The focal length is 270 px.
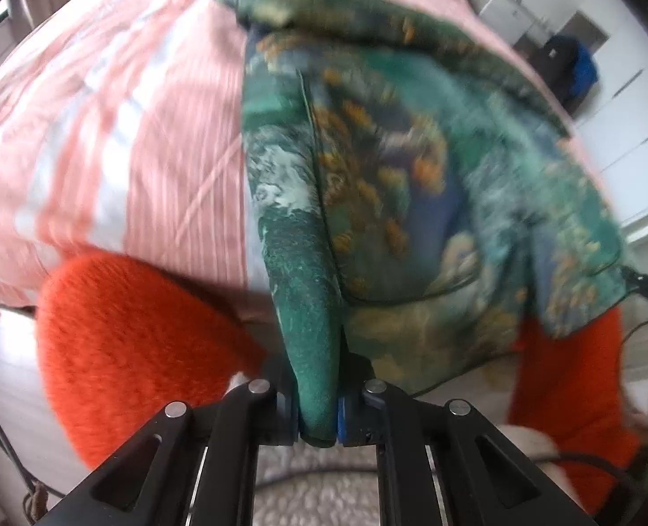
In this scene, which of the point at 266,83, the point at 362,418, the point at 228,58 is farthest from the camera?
the point at 228,58

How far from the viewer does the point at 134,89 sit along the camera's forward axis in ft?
0.540

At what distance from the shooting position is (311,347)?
77mm

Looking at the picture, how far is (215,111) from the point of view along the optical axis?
17.5 cm

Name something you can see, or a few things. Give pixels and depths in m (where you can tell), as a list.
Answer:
- pink striped bed (117, 125): 0.150 m
- orange fluffy rug (139, 338)
- large green patterned jacket (405, 170): 0.145 m
- dark bag (569, 73)

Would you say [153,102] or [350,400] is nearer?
[350,400]

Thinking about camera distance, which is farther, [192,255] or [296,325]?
[192,255]

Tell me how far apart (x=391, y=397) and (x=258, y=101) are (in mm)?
136

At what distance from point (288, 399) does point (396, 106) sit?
0.175 m

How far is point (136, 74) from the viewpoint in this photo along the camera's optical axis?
0.170m

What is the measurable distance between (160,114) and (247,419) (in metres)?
0.216

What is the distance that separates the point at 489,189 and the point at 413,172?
0.059 meters

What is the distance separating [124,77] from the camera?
164 millimetres

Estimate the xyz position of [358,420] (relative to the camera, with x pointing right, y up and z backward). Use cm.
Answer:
(1.0, -4.3, -6.6)

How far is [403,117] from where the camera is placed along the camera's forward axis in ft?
0.504

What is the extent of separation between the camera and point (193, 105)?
0.172 meters

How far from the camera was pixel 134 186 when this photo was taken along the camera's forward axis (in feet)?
0.486

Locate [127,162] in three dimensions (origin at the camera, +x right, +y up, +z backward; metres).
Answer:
(-0.139, 0.072, -0.148)
